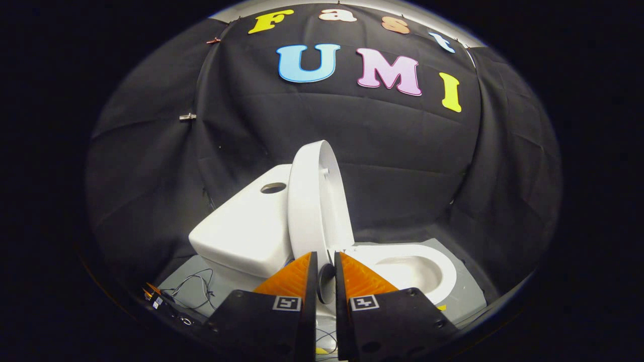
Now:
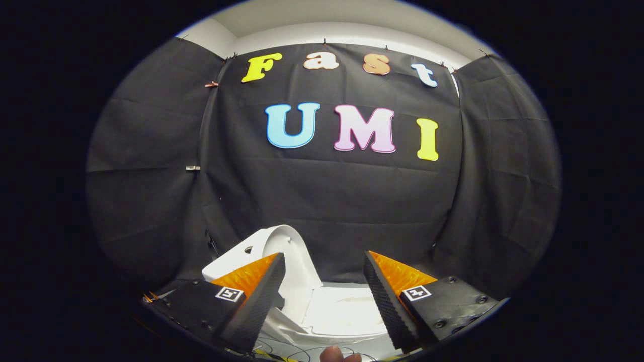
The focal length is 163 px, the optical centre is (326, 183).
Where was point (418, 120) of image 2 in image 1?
[441, 74]
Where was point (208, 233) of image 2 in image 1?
[206, 192]
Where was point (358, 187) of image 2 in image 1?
[383, 127]
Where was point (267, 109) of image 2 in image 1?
[279, 50]
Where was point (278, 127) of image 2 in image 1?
[292, 64]
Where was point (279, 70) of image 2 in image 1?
[292, 21]
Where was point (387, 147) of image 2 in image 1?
[413, 90]
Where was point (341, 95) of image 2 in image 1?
[362, 41]
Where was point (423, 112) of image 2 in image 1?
[444, 69]
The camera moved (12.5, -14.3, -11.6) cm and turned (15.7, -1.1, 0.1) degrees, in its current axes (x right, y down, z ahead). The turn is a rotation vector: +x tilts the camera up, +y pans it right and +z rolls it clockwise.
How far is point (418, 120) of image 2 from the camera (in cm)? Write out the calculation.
In image 1: (441, 74)
Lens distortion: too large to triangulate
Estimated depth ≈ 82.2 cm
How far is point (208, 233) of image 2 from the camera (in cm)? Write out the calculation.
In image 1: (206, 192)
Lens distortion: too large to triangulate
Estimated depth ≈ 97.2 cm
